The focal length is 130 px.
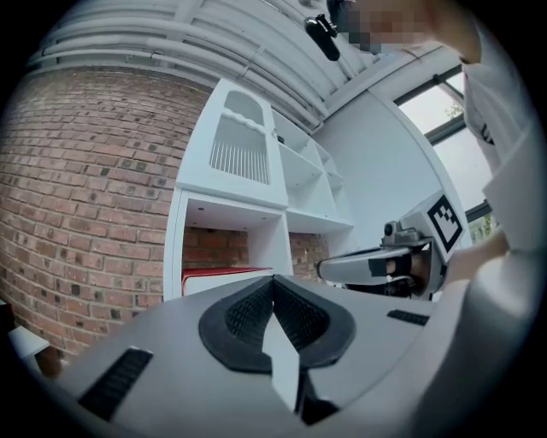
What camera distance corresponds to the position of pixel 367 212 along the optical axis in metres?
0.850

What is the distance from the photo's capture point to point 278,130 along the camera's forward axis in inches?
29.24

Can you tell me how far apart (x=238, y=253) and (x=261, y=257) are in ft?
0.601

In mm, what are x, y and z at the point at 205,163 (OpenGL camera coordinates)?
(-153, 121, -263)

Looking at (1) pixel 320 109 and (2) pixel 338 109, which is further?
(2) pixel 338 109

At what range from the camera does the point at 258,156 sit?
1.281 feet

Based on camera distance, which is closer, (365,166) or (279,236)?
(279,236)

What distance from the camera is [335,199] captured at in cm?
93.9

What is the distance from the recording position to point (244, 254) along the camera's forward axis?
1.941 feet

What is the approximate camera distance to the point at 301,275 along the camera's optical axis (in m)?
0.775

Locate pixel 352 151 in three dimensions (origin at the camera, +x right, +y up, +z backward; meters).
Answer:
(0.801, 0.651, -1.093)

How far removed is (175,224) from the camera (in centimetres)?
20.4

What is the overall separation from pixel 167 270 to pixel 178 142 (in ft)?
2.202

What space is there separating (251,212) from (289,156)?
0.405m

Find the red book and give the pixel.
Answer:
[223,271]

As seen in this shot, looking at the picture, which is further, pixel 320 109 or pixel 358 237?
pixel 320 109

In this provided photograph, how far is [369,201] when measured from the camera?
0.889 meters

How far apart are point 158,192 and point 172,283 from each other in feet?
1.463
